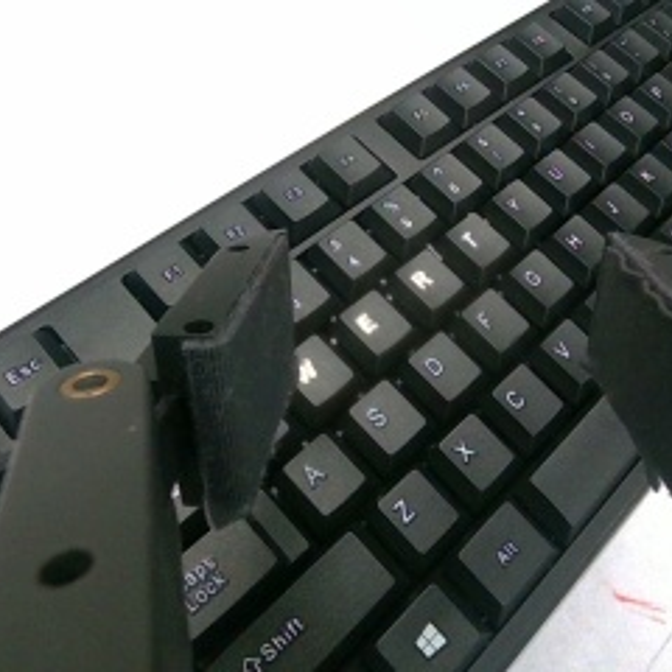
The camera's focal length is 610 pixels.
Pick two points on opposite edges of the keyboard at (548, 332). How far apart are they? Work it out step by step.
Actual span ~ 13.0 cm
Edges: (401, 93), (644, 489)
Apparent span = sqrt((644 - 401)**2 + (489 - 93)**2) = 465 px
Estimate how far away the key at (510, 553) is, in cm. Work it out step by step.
Actual span ~ 2.0 cm
Edges: (471, 598), (533, 529)
Apparent span = sqrt((533 - 471)**2 + (598 - 529)**2) = 93 px
Distance = focal length * actual span / apparent span = 610 * 2.0 / 93 = 13.1 cm
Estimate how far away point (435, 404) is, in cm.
14.1
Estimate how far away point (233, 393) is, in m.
0.081
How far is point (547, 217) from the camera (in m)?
0.168
